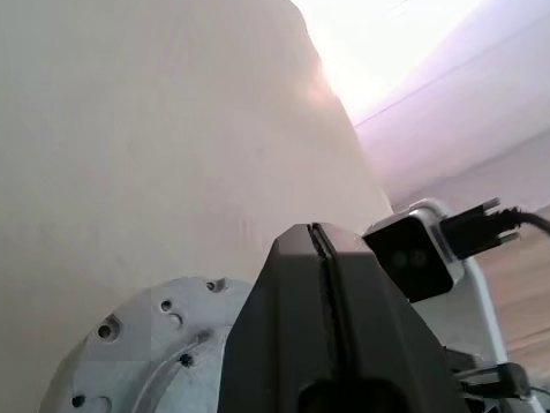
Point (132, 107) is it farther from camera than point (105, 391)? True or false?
True
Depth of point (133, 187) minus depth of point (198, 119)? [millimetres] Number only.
-94
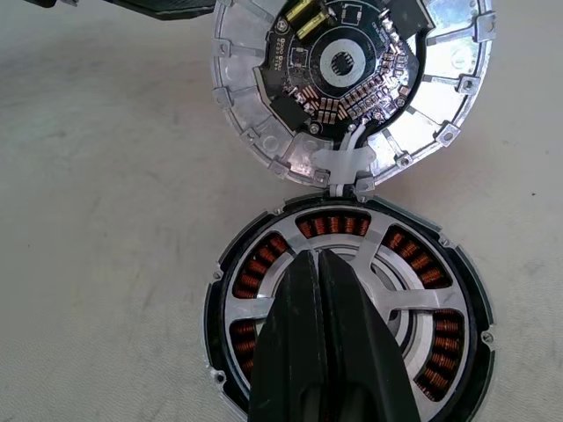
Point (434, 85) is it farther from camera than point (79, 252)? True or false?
False
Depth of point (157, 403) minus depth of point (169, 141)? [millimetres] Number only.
-74
